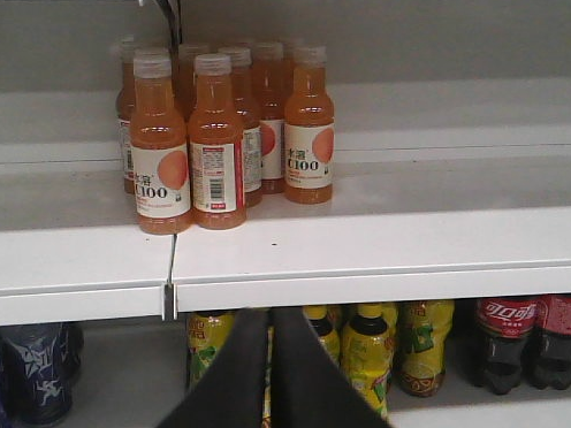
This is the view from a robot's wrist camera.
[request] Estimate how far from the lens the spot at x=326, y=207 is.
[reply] Close to 73.3 cm.
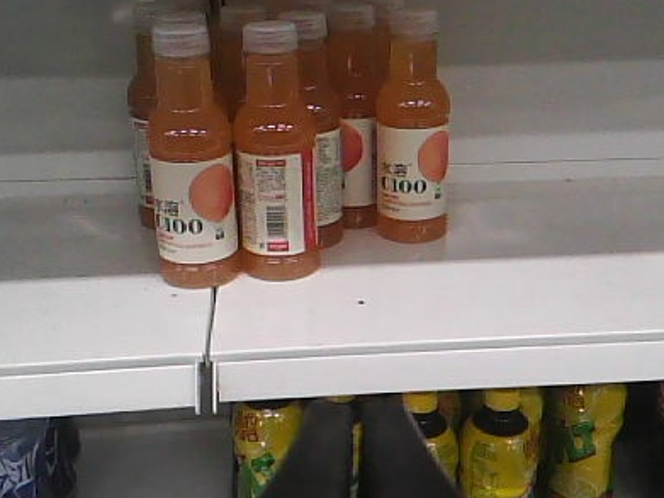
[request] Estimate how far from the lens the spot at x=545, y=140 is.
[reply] Close to 88.2 cm.
